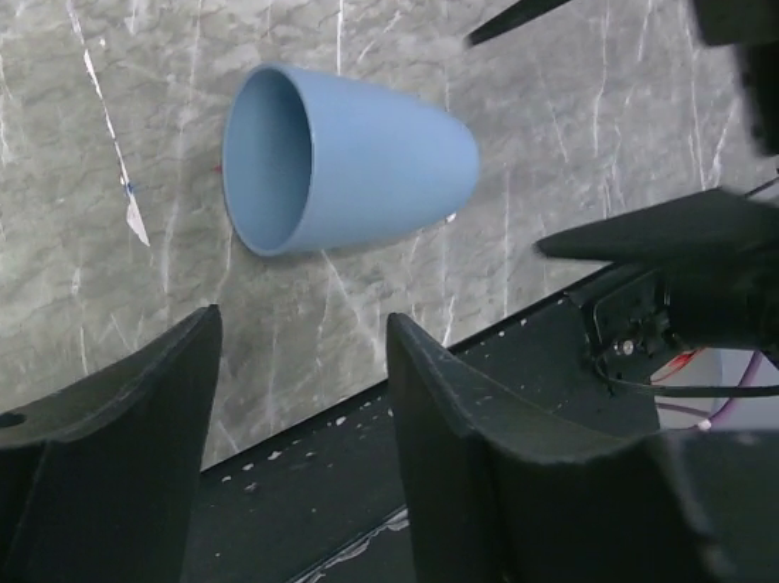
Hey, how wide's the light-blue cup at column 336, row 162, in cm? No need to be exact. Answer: About 7cm across.
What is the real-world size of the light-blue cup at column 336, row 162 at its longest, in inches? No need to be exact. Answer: Around 5in, longest side.
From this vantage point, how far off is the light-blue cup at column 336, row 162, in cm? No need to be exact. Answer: Its depth is about 20cm.
